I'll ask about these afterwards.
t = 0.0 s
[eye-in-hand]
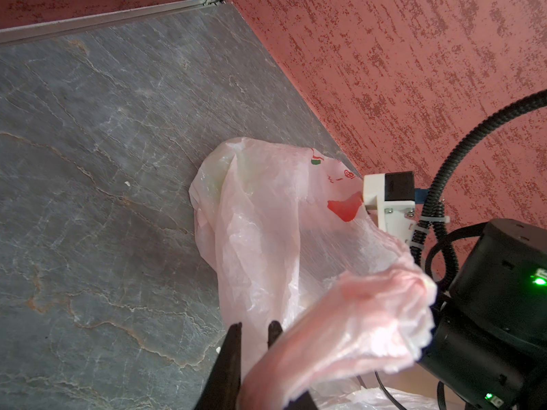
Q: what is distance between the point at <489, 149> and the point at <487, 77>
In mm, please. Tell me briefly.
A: ~160 millimeters
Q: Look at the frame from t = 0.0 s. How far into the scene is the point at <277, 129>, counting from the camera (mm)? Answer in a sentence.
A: I'd say 469 millimeters.
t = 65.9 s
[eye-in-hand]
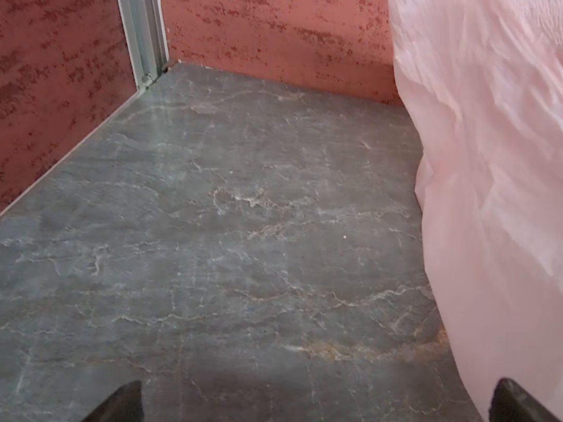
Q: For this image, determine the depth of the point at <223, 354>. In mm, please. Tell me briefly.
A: 203 millimeters or so.
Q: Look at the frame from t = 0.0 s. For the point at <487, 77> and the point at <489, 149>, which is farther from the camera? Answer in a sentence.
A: The point at <489, 149>, it's more distant.
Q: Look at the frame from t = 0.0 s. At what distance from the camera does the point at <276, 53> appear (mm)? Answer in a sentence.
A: The depth is 581 millimeters.
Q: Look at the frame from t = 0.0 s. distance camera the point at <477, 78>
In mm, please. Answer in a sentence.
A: It's 502 millimeters away.
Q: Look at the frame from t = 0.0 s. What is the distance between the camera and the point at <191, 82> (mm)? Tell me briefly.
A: Depth: 348 millimeters.
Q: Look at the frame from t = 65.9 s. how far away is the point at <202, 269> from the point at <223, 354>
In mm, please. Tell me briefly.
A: Just about 57 millimeters.
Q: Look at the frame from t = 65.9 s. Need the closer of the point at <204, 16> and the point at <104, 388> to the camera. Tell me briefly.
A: The point at <104, 388>, it seems.
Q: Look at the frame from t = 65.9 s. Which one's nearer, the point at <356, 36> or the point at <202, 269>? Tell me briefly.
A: Looks like the point at <202, 269>.
